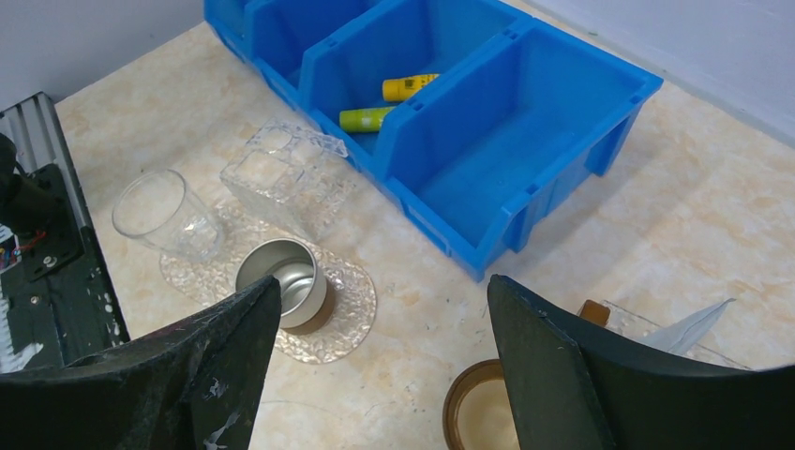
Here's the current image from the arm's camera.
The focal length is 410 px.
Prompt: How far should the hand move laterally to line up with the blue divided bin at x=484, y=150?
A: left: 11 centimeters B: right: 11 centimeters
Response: B

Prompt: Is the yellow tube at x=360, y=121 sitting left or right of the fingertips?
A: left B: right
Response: A

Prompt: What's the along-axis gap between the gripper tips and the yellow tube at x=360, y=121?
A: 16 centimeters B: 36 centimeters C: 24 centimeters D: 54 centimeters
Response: B

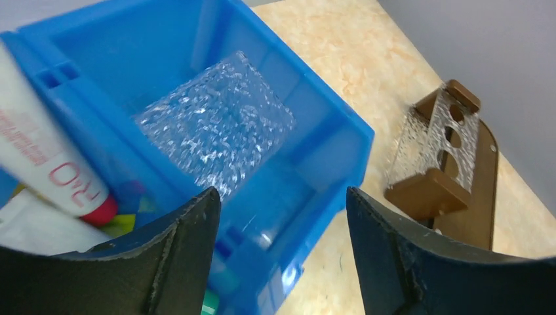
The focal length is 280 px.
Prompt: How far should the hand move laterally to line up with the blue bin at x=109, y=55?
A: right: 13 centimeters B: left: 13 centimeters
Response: B

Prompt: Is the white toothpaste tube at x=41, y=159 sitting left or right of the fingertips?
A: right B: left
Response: B

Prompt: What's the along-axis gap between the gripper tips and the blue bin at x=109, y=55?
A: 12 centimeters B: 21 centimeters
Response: A

